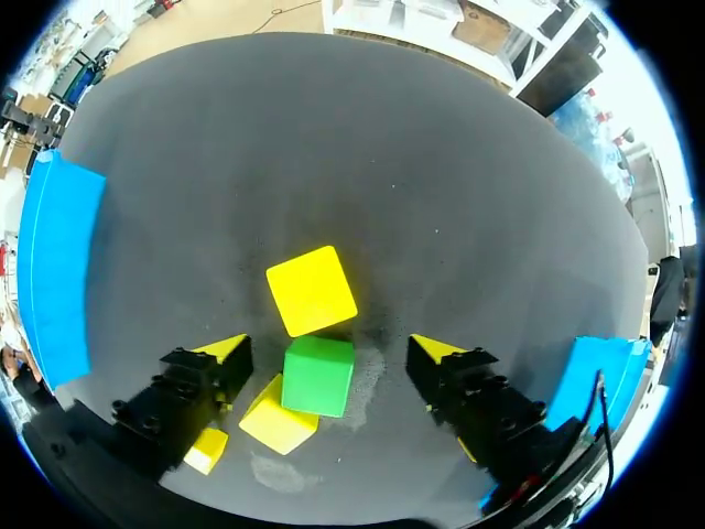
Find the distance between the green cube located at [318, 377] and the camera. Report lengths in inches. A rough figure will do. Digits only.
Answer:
3
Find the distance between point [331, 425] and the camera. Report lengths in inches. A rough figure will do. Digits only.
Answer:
4
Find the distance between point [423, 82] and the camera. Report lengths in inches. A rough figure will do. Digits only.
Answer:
5
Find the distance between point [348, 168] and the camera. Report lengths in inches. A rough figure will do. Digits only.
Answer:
5
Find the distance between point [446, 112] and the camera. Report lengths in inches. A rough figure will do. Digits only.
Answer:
5
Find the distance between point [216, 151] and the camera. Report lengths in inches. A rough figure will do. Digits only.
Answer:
5
